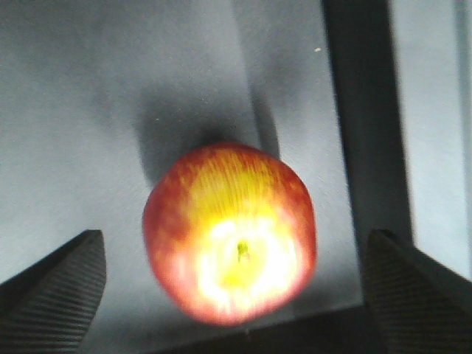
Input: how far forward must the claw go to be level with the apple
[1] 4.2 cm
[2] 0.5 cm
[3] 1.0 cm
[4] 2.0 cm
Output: [4] 2.0 cm
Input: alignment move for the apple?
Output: 0.3 cm to the left / 0.4 cm up
